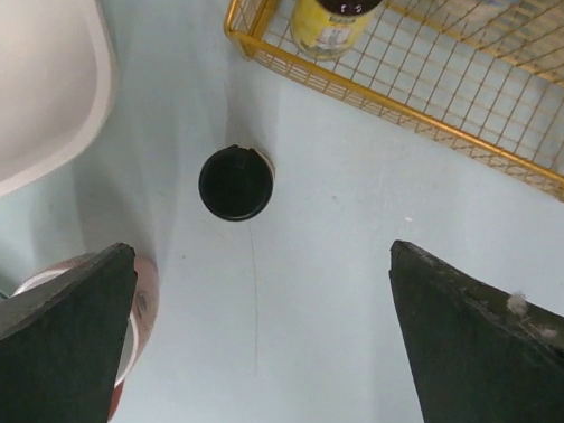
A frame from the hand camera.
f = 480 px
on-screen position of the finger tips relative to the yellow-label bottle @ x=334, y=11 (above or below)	below
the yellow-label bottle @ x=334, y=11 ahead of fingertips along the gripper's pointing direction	0.117 meters
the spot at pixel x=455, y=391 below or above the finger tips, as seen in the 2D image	below
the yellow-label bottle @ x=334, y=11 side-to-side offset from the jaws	0.032 meters to the right
